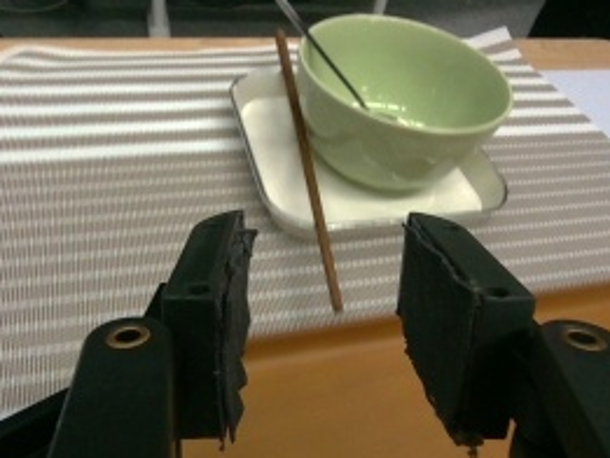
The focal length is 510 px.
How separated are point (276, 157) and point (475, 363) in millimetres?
253

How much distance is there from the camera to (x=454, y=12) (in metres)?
2.03

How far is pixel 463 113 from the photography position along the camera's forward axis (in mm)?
317

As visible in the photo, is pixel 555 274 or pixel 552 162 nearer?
pixel 555 274

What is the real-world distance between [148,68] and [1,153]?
0.431ft

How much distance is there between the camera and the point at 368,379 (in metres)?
0.22

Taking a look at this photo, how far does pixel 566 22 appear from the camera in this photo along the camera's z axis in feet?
4.57

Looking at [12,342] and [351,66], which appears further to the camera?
[351,66]

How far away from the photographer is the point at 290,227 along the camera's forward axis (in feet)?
0.87

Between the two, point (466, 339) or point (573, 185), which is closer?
point (466, 339)

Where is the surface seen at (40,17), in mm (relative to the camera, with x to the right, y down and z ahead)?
(-837, -670, 1557)

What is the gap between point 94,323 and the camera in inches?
8.58

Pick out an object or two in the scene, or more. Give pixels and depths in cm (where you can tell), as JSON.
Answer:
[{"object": "white dish", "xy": [274, 178]}, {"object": "chopstick", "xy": [312, 178], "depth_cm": 27.3}, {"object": "green bowl", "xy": [407, 92], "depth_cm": 34.0}]

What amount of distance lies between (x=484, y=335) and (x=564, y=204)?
0.30m

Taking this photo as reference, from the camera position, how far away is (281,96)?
0.36 meters

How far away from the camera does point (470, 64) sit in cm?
31.6

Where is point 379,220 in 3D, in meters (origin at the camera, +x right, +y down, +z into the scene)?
(0.039, -0.004, 0.274)

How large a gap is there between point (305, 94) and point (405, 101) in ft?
0.30
